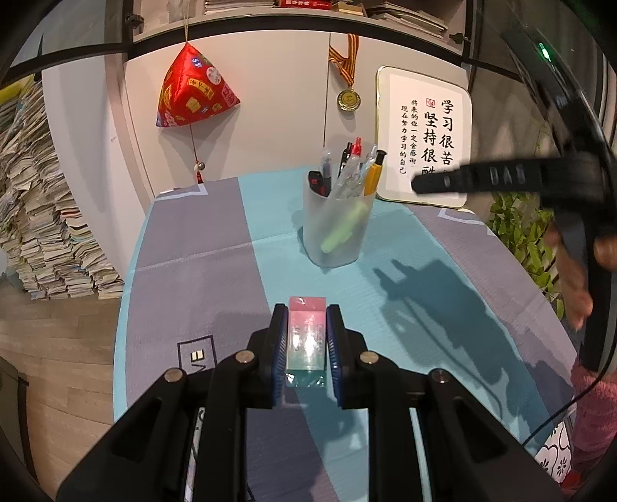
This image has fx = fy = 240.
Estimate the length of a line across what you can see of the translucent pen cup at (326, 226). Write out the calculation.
Real size ~ 6.7 cm
Opposite edges: (303, 222), (364, 233)
Size in pixels = sqrt((364 - 303)**2 + (233 - 222)**2) = 62 px
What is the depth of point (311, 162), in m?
0.665
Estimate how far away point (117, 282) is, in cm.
75.0
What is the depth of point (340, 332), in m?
0.095
